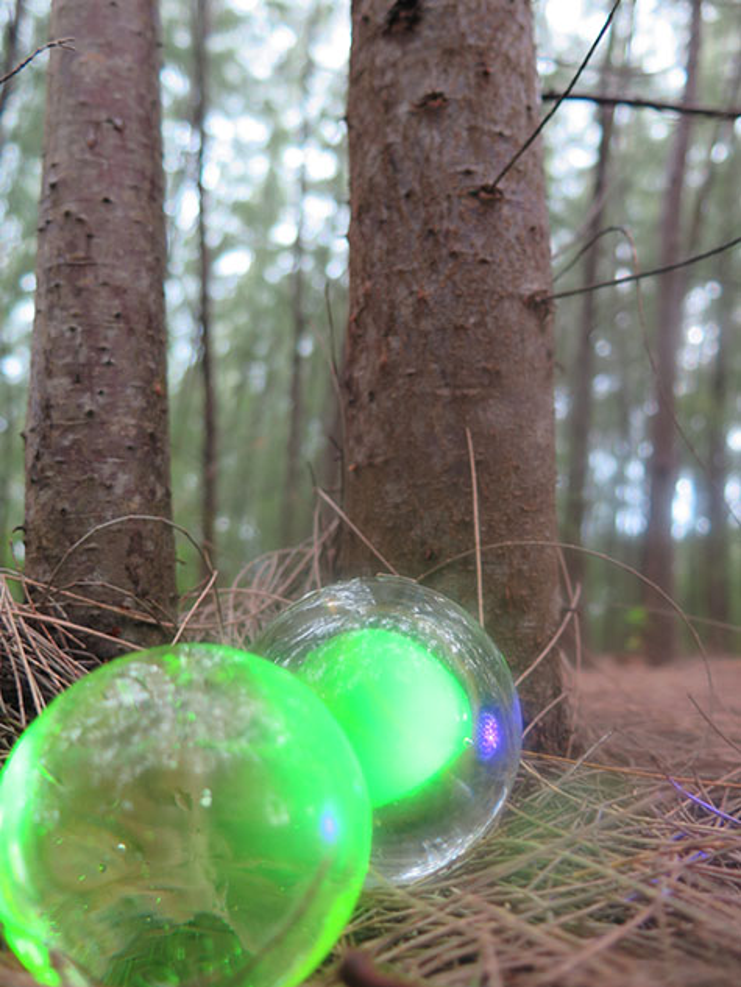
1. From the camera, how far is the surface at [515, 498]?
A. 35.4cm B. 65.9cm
A.
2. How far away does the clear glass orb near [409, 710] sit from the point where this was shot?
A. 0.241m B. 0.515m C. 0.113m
A.
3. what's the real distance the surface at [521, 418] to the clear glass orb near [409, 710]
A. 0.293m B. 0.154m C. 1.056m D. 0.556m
B.
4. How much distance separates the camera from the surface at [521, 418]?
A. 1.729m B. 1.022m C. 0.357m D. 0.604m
C.
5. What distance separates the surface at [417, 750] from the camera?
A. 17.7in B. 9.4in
B.
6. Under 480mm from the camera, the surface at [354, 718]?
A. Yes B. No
A.
